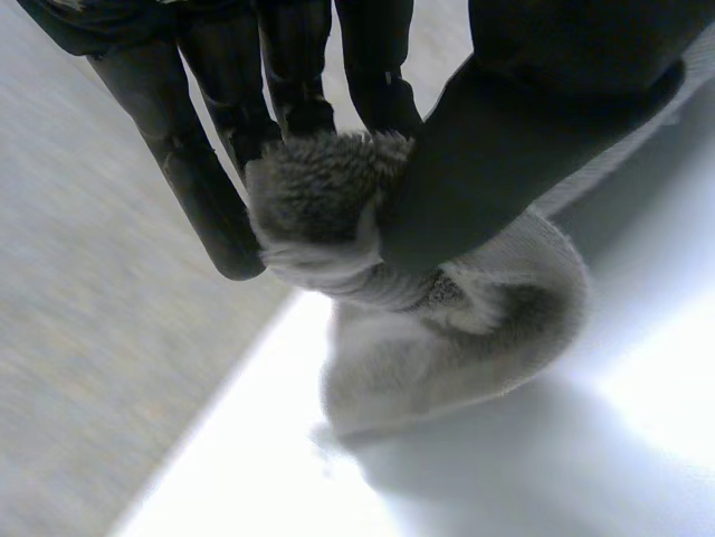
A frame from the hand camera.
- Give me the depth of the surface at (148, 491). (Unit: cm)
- It's about 56.1 cm away.
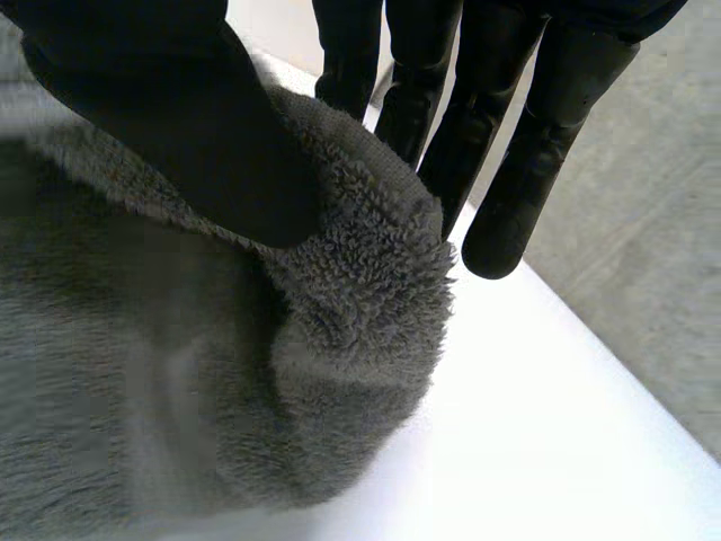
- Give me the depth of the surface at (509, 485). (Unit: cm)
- It's about 25.5 cm away.
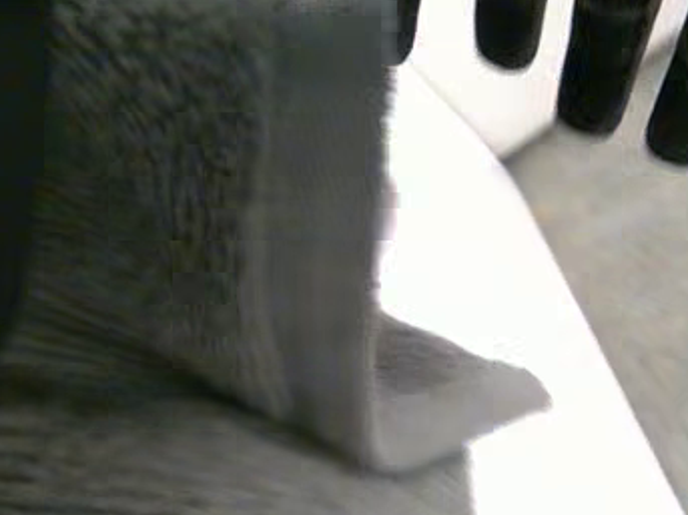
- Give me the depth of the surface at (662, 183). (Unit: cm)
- It's about 75.2 cm away.
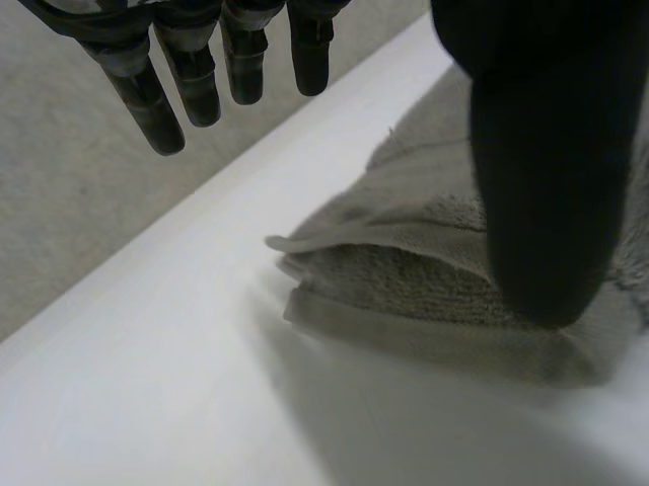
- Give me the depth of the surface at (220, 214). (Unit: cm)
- It's about 52.0 cm away.
